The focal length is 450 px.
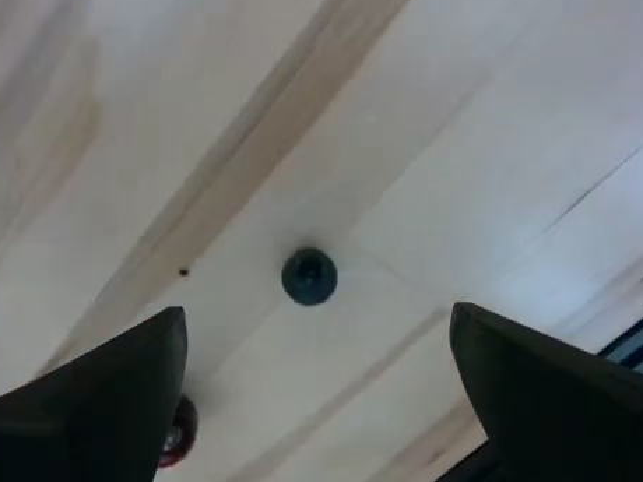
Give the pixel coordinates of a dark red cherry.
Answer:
[179,429]

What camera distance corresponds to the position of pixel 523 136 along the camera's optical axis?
0.405ft

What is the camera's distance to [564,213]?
13.6 centimetres

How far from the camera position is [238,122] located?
0.360 feet

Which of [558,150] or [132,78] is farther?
[558,150]

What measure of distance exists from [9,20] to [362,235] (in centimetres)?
9.9

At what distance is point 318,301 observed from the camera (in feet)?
0.41

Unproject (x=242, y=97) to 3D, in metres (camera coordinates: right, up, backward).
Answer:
(-0.019, 0.035, -0.108)

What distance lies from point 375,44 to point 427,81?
0.02 meters

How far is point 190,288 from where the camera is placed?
127 mm

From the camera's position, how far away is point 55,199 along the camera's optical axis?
109 millimetres

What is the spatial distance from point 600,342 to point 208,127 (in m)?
0.14

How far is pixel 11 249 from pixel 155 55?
65 mm

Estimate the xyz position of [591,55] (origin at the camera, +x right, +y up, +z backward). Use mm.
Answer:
(65, 45, -117)

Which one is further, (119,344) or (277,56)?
(277,56)

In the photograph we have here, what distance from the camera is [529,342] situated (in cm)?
8.6

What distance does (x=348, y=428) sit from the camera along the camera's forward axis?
16.0 cm
